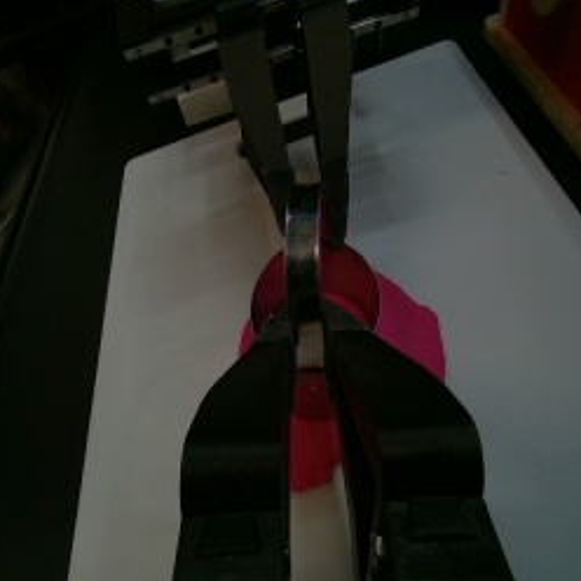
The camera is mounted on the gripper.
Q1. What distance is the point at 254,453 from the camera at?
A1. 72 millimeters

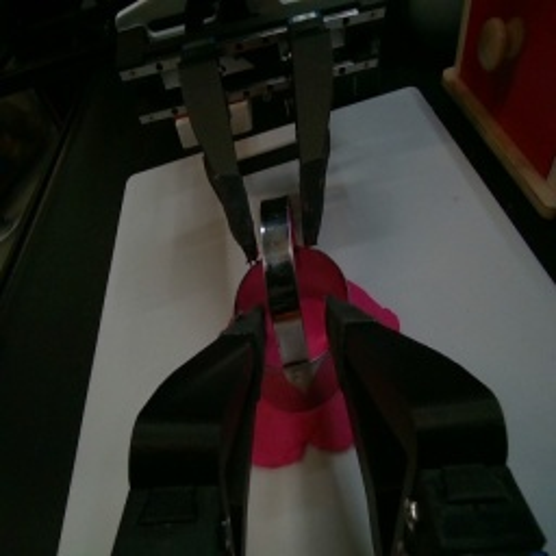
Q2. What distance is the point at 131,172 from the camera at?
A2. 341 millimeters

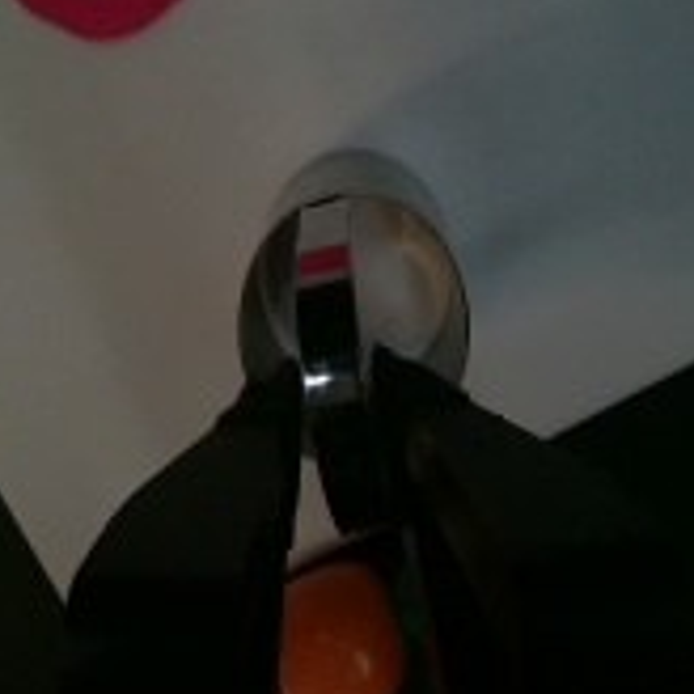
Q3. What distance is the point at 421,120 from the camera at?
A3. 185 millimeters

